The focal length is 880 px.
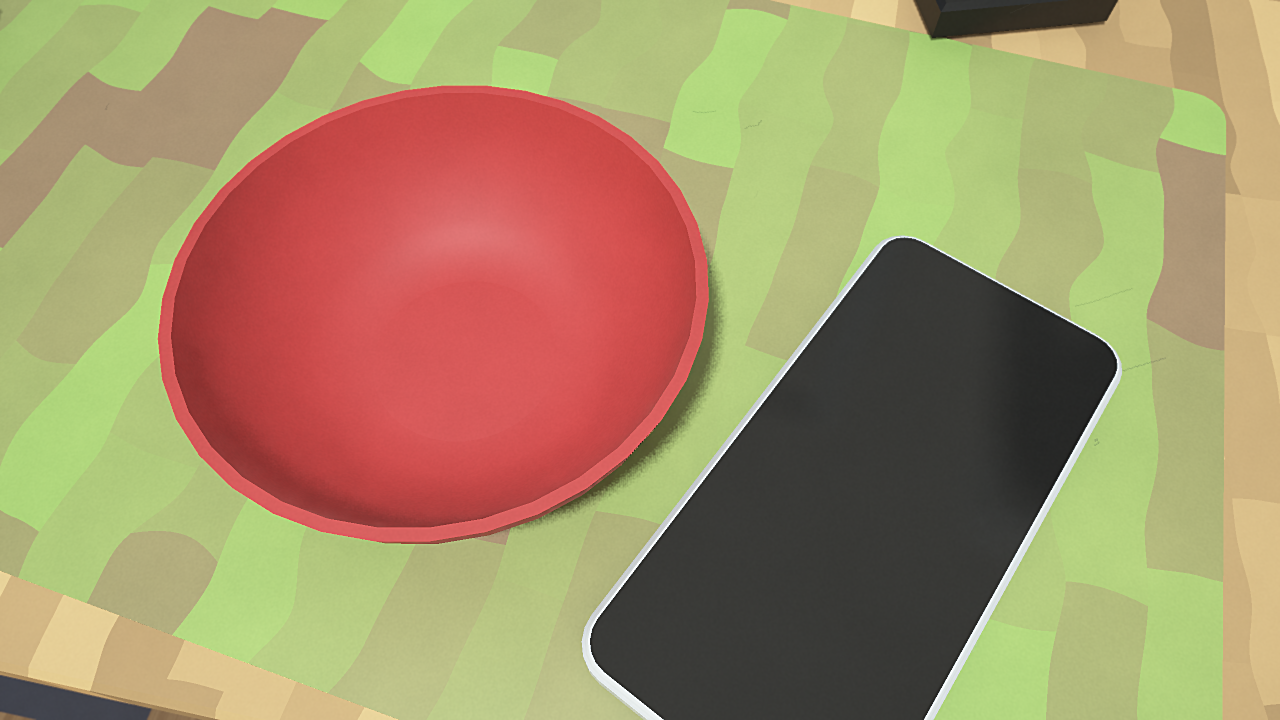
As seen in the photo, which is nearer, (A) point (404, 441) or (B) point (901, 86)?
(A) point (404, 441)

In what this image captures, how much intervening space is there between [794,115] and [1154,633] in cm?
18.7

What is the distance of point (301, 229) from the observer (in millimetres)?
246

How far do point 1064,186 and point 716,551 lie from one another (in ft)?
0.561

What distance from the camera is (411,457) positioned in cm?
23.2

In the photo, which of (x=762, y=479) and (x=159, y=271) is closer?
(x=762, y=479)

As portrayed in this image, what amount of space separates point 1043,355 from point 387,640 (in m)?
0.189

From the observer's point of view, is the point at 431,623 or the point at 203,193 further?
the point at 203,193

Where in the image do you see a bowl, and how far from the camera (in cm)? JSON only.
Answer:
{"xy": [433, 314], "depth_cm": 25.5}

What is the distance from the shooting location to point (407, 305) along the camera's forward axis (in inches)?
10.09

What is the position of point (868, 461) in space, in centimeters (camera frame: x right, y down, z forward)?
(5.9, 2.6, 22.8)

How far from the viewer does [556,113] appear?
0.799ft

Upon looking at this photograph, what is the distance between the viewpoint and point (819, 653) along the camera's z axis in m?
0.204

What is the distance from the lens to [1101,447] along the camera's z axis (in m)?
0.239

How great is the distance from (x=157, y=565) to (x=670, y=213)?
15.9cm

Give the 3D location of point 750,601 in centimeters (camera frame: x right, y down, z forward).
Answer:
(2.6, 5.8, 21.0)

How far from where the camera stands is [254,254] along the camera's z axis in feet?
0.775

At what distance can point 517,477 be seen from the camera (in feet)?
0.735
